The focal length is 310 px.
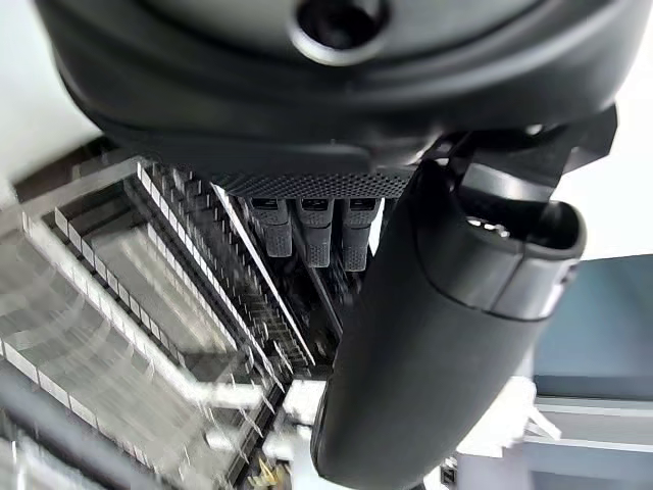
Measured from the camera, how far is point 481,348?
0.064 metres

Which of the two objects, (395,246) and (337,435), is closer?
(395,246)

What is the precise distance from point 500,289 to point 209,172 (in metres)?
0.063

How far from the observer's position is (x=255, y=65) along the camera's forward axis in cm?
4.7

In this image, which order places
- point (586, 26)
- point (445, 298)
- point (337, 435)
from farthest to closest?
point (337, 435) → point (445, 298) → point (586, 26)

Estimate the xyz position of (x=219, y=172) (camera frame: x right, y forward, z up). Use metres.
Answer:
(-0.026, 0.066, 0.018)

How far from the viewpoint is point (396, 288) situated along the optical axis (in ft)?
0.218

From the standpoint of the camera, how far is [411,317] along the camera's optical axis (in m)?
0.066

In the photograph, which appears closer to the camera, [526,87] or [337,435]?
[526,87]

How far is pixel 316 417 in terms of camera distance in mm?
121

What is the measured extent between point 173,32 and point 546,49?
0.051m

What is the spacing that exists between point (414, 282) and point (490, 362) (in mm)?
25

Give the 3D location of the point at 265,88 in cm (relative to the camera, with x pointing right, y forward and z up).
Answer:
(-1.2, 4.8, 2.6)

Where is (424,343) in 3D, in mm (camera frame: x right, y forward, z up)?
(18, 67, -19)

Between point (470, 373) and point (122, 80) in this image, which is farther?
point (470, 373)

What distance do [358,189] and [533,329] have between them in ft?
0.181

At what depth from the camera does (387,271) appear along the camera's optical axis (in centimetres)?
6.9

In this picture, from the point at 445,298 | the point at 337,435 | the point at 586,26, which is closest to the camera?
the point at 586,26

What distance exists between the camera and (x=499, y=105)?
1.82 inches

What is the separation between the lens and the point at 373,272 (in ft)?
0.244

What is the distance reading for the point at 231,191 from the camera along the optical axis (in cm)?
8.8

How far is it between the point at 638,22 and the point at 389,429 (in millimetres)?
94

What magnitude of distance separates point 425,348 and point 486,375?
0.58 inches
